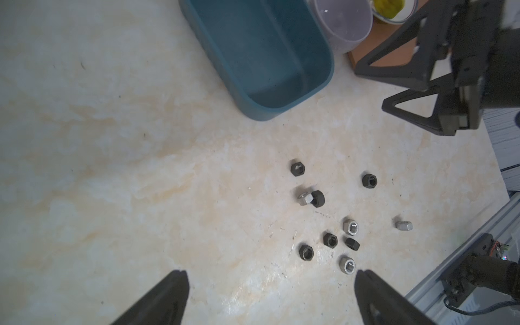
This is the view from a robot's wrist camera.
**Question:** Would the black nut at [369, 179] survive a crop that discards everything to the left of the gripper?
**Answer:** yes

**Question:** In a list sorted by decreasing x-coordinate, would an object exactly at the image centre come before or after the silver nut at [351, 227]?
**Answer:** after

